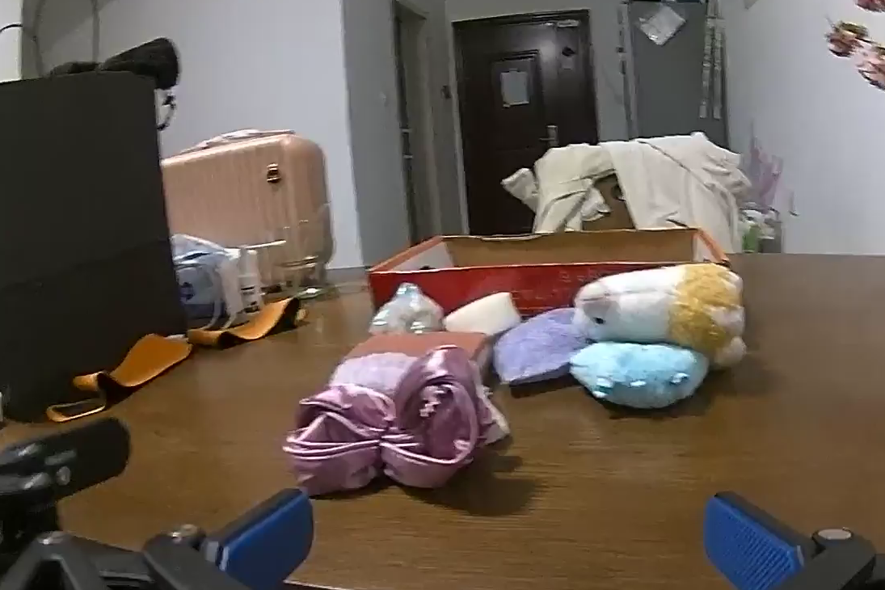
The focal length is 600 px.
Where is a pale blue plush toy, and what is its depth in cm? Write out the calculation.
Location: (623, 374)
Edge pixels: (572, 372), (703, 379)
Size in the image = √((703 - 572)² + (379 - 372)²) = 131 px
True size ≈ 9.0 cm
Depth = focal length × true size / size in the image = 600 × 9.0 / 131 = 41.2 cm
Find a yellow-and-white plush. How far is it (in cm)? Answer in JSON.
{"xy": [691, 305], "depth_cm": 38.6}
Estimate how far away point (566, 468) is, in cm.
32.7
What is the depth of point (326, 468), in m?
0.310
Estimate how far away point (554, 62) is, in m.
4.623
